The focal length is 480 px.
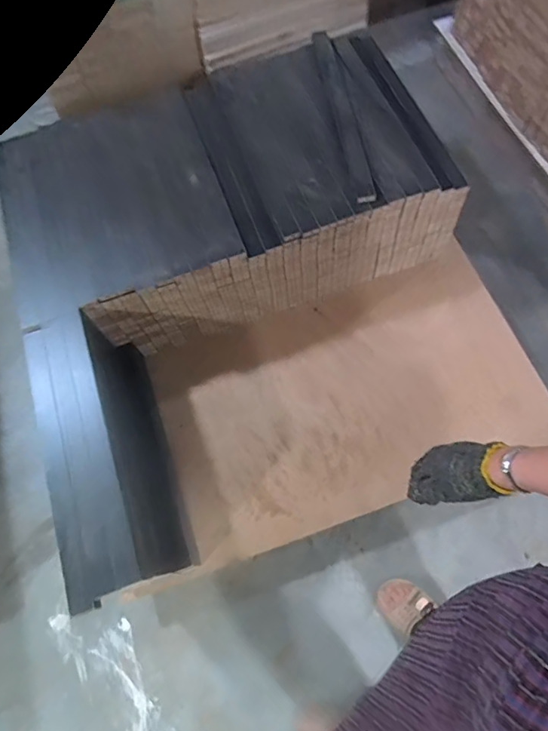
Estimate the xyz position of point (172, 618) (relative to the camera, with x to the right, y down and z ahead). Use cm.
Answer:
(-25.8, 64.3, 121.0)

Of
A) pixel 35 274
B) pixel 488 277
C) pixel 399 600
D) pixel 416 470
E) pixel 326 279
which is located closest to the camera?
pixel 416 470

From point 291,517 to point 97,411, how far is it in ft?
1.78

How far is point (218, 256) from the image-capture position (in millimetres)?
1088

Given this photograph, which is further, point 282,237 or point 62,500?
point 282,237

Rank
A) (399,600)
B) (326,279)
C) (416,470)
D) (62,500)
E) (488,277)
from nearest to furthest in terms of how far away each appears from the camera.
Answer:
(416,470) → (62,500) → (399,600) → (326,279) → (488,277)

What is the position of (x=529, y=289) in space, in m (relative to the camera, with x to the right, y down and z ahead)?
(0.866, -0.258, 1.632)

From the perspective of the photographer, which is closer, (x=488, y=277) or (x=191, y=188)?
(x=191, y=188)

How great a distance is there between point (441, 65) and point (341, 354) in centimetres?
150.4

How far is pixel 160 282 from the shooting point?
3.514 ft

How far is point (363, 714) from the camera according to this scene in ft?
2.16

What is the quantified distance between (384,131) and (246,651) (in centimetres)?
134.3

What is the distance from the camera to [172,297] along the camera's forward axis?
1146 mm

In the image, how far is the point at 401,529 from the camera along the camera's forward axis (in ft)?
4.19

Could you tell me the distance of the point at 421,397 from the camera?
130.0 cm

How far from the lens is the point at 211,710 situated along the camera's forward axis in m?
1.15

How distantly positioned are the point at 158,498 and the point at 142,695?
0.53 m

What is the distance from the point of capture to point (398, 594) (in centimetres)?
120.5

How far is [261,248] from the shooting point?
1097 millimetres

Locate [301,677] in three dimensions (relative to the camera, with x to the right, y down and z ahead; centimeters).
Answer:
(6.7, 74.8, 114.4)

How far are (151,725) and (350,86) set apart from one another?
5.517ft

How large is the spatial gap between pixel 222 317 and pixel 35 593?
0.87 metres

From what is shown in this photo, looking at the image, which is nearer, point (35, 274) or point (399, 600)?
point (35, 274)
